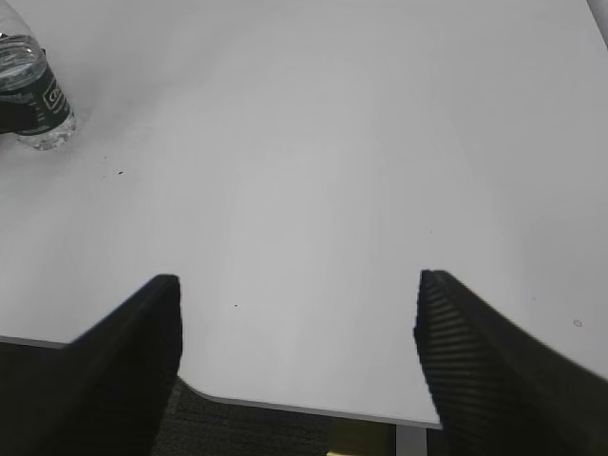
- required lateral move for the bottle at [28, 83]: Left
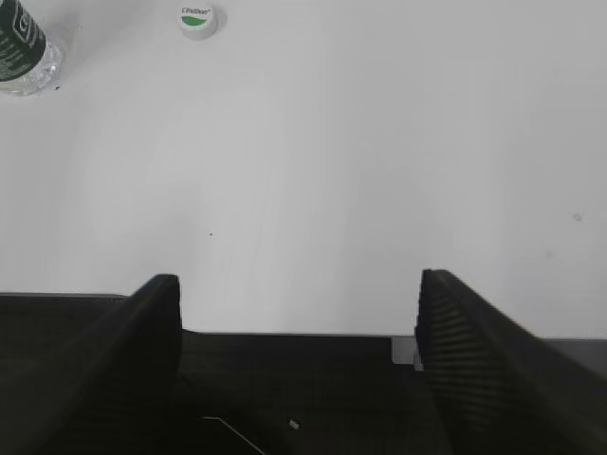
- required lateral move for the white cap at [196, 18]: Left
